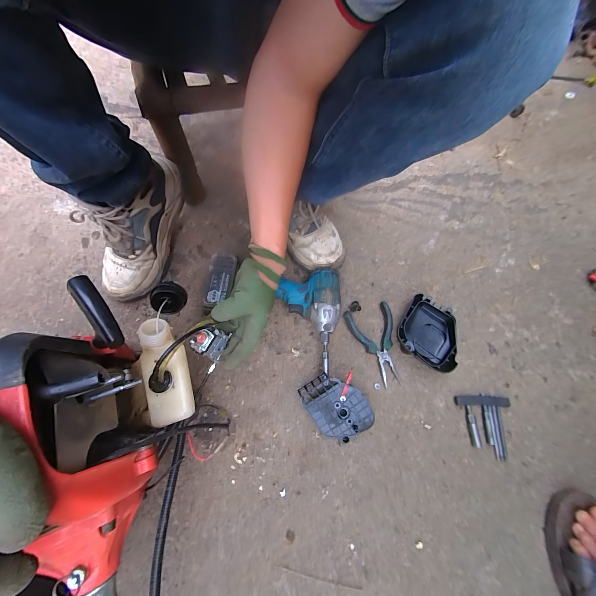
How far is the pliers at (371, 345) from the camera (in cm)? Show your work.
Opposite edges: (347, 310), (387, 387)
Real size across the view ≈ 15.9 cm
Apparent size = √((387 - 347)² + (387 - 310)²) = 87 px
Focal length ≈ 260 px
Distance from the camera = focal length · real size / apparent size = 260 · 15.9 / 87 = 47.5 cm
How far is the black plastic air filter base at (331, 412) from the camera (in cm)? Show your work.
Opposite edges: (318, 375), (355, 435)
Real size across the view ≈ 11.7 cm
Apparent size = √((355 - 318)² + (435 - 375)²) = 70 px
Distance from the camera = focal length · real size / apparent size = 260 · 11.7 / 70 = 43.5 cm
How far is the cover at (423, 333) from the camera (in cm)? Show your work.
Opposite edges: (397, 329), (457, 364)
Real size across the view ≈ 13.0 cm
Apparent size = √((457 - 397)² + (364 - 329)²) = 69 px
Distance from the camera = focal length · real size / apparent size = 260 · 13.0 / 69 = 49.0 cm
